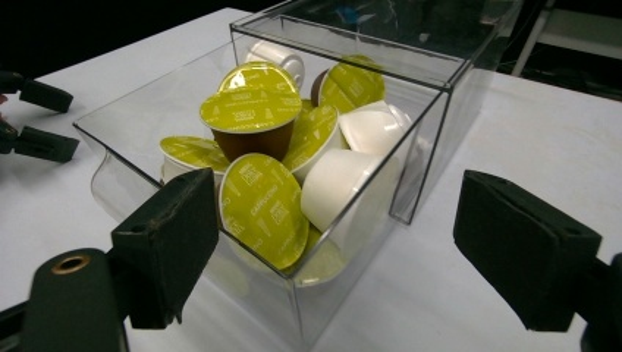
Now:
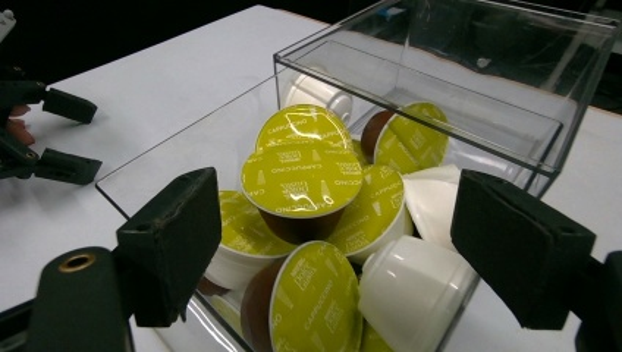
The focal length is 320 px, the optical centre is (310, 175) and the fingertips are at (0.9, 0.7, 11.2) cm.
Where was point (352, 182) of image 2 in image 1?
[292, 109]
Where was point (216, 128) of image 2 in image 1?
[180, 85]
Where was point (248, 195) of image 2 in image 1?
[205, 122]
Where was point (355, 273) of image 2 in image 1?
[299, 185]
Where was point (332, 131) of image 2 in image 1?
[281, 81]
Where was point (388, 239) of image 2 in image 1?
[323, 153]
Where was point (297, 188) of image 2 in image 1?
[245, 114]
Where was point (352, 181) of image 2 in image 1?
[293, 108]
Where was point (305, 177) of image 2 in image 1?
[253, 107]
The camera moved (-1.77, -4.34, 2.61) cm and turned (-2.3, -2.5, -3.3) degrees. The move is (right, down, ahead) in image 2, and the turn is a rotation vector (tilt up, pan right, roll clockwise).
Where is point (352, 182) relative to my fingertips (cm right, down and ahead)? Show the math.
Same point in image 1: (292, 109)
Lens distortion: small
Without the rotation = (292, 109) rotated by (2.3, 2.5, 3.3) degrees = (310, 95)
Shift in y = 95 - 182 = -87 px
Pixels from centre = 95 - 175 = -80 px
Depth = (focal length * move down - pixels from centre * move ahead) / shift = (320 * (-4.34) - (-80) * 2.61) / (-87) = (-1388.8 - (-208.8)) / (-87) = -1180 / (-87) = 13.6 cm
Right of the camera = (x - centre x) * depth / focal length = (352 - 310) * 13.6 / 320 = 1.8 cm
Down from the camera = (y - centre y) * depth / focal length = (182 - 175) * 13.6 / 320 = 0.3 cm
Offset = (right, down, depth) - fingertips = (1.8, 0.3, 13.6) - (0.9, 0.7, 11.2) = (0.9, -0.4, 2.4) cm
Between the fingers? no
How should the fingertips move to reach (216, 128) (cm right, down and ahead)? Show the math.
Same point in image 1: (180, 85)
Lens distortion: small
Without the rotation = (180, 85) rotated by (2.3, 2.5, 3.3) degrees = (200, 66)
Shift in y = 66 - 128 = -62 px
Pixels from centre = 66 - 175 = -109 px
Depth = (focal length * move down - pixels from centre * move ahead) / shift = (320 * (-4.34) - (-109) * 2.61) / (-62) = (-1388.8 - (-284.49)) / (-62) = -1104.31 / (-62) = 17.8 cm
Right of the camera = (x - centre x) * depth / focal length = (216 - 310) * 17.8 / 320 = -5.2 cm
Down from the camera = (y - centre y) * depth / focal length = (128 - 175) * 17.8 / 320 = -2.6 cm
Offset = (right, down, depth) - fingertips = (-5.2, -2.6, 17.8) - (0.9, 0.7, 11.2) = (-6.1, -3.3, 6.6) cm
Between the fingers? no
